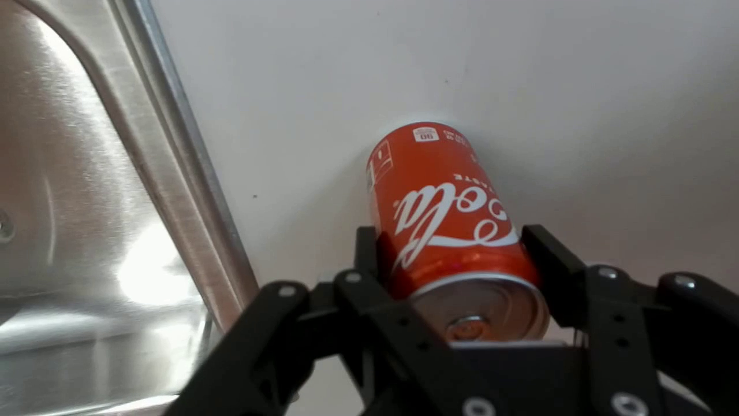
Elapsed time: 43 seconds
Estimate the camera's range to the can at (441, 190). [centimeters] Reply in plain English. -> Estimated at 15.8 cm.
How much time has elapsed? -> The elapsed time is 43 seconds.
Kindly provide the distance between the can at (441, 190) and the spot at pixel (149, 86). [centimeters] Reply in plain English. -> Close to 13.1 cm.
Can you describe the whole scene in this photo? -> A black gripper reaches in from the bottom of the view, with a red and white soda can between its fingers. The can is over a plain pale surface, and a shiny metal sink is along the left side.
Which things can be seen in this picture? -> A soda can, a metal sink, a pale surface, a black gripper
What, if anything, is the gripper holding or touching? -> The gripper is holding a red soda can.
